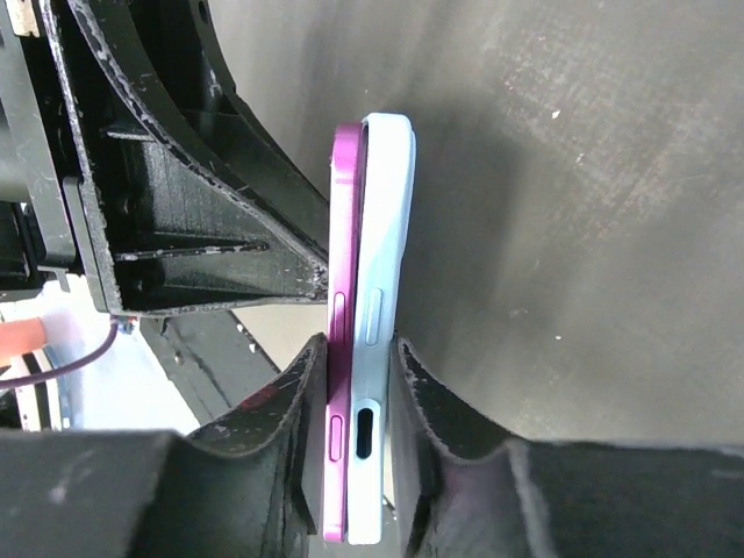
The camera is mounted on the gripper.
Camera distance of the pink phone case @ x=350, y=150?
116mm

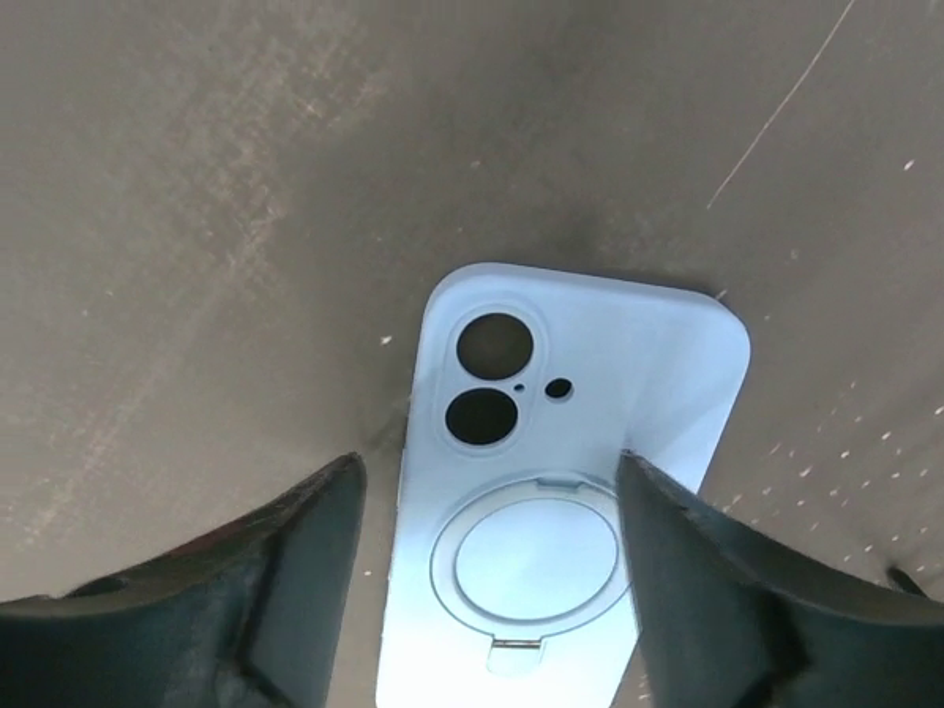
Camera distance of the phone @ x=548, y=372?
140mm

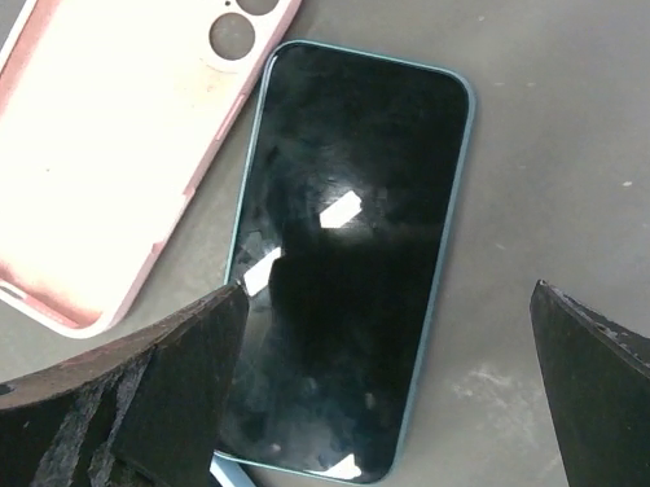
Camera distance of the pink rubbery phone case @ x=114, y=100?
175mm

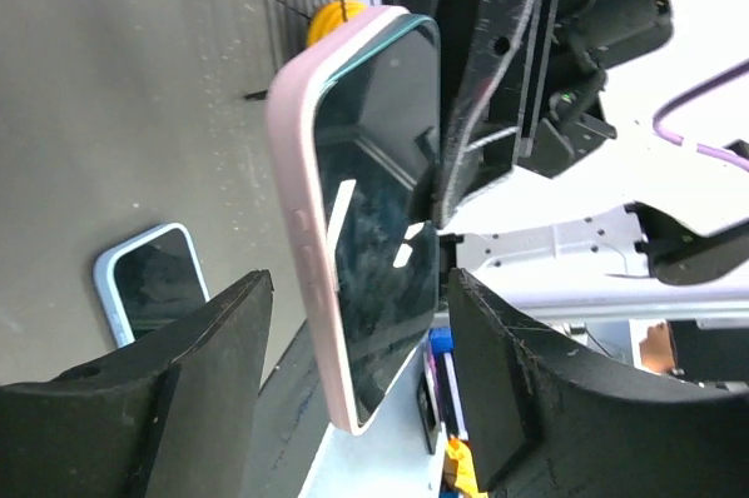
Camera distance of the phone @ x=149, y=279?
297mm

